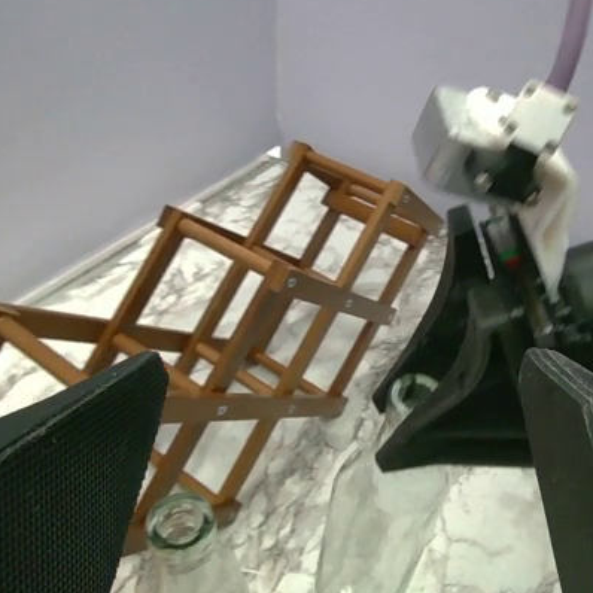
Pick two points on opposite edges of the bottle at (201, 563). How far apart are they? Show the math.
True span ≈ 4.5 cm
Edge pixels: (142, 563), (237, 563)
Apparent span = 237 − 142 = 95 px
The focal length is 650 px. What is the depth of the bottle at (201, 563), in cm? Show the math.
Depth = focal length × true span / apparent span = 650 × 4.5 / 95 = 30.8 cm
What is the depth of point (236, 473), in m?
0.551
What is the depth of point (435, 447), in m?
0.297
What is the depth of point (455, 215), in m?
0.286
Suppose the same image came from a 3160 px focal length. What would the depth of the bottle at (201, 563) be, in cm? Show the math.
Depth = focal length × true span / apparent span = 3160 × 4.5 / 95 = 149.7 cm
